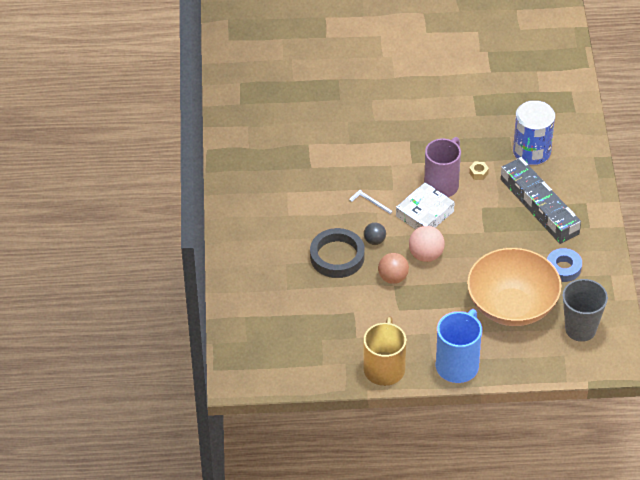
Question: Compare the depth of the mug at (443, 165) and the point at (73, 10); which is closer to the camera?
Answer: the mug at (443, 165)

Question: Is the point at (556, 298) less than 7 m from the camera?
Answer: yes

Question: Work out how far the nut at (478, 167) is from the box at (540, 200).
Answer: 0.16 m

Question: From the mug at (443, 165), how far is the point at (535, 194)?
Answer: 0.18 m

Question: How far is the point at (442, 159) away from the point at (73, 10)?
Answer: 1.91 m

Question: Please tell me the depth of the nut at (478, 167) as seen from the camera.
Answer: 4.16 m

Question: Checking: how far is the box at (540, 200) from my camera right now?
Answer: 4.06 m

